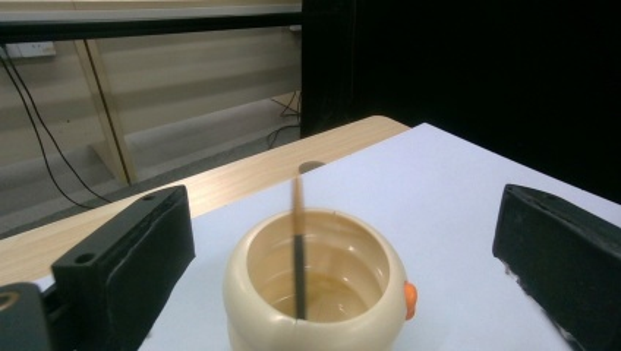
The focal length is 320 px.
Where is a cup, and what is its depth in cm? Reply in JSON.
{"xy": [363, 277], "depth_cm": 20.5}
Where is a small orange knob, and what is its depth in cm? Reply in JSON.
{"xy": [407, 288], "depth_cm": 16.6}
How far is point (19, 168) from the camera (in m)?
1.107
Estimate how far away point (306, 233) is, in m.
0.210
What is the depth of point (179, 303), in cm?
25.0
